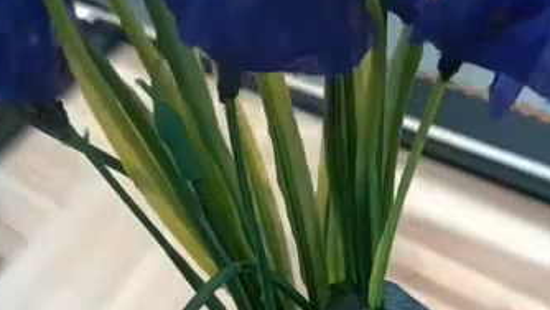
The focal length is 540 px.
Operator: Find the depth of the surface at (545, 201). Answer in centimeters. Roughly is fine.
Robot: Approximately 51 cm.
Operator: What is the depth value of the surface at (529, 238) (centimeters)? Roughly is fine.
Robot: It's roughly 49 cm from the lens.
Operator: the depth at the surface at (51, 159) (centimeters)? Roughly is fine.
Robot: Roughly 73 cm.
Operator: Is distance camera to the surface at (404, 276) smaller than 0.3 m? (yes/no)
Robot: no
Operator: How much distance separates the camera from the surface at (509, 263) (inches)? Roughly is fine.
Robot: Estimated at 19 in.
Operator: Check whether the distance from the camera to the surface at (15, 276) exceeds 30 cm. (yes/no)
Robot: yes
